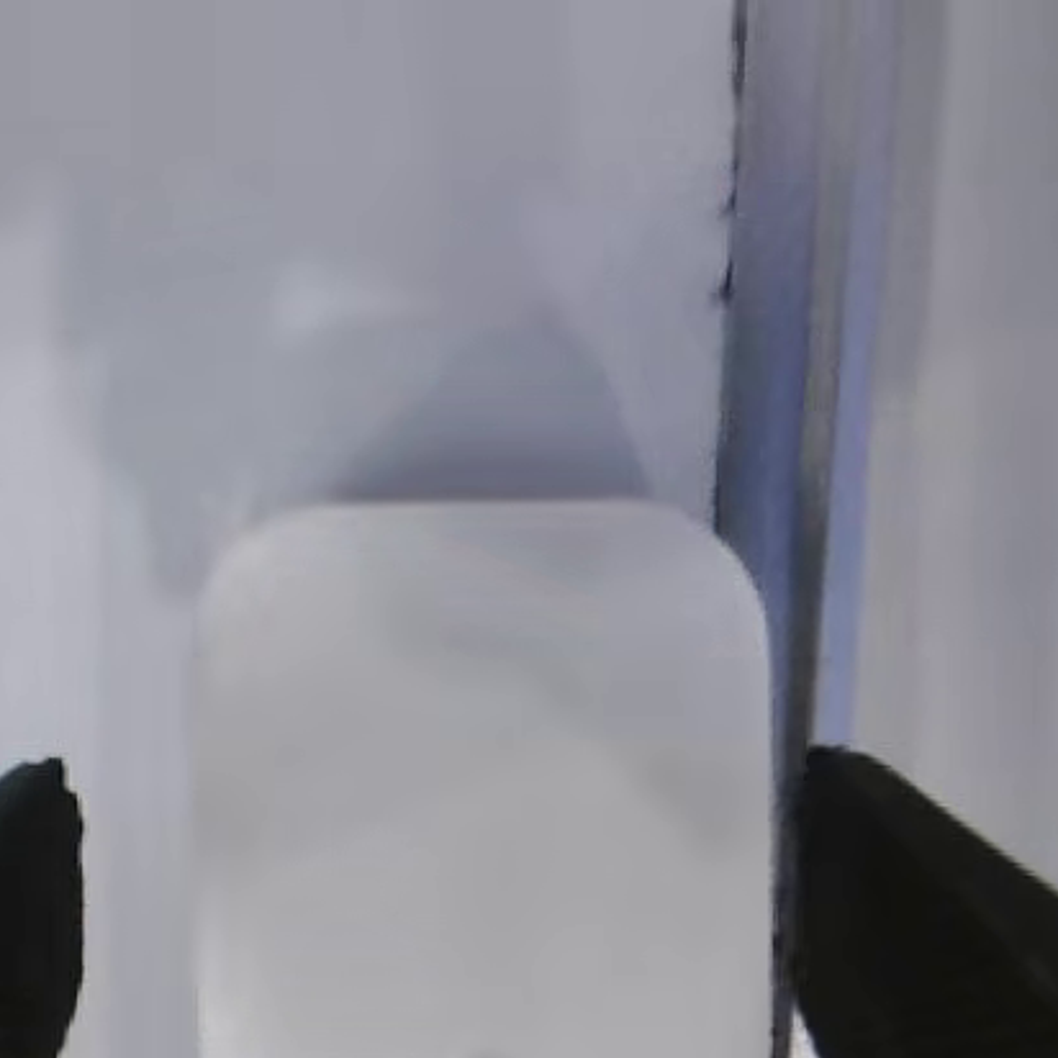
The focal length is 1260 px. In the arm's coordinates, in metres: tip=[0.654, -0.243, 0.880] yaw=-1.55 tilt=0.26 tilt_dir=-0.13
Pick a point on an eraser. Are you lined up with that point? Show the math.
Eraser: at (476, 874)
Spot straight below the gripper: (423, 770)
Gap right in the image ≈ 0.006 m
Gap up in the image ≈ -0.011 m
Image right, in the arm's axes = (cos(yaw), sin(yaw)) = (cos(-1.55), sin(-1.55)) = (0.021, -1.000)
Image up, in the arm's axes = (-sin(yaw), cos(yaw)) = (1.000, 0.021)
Move = gap right * image right + gap up * image up = 0.006 * (0.021, -1.000) + (-0.011) * (1.000, 0.021) = (-0.011, -0.006) m
New position = tip + move = (0.654, -0.243) + (-0.011, -0.006) = (0.643, -0.249) m
Distance to move = sqrt((-0.011)^2 + (-0.006)^2) = 0.013 m
Lined up (within 0.02 m)? 0.013 < 0.02, so yes
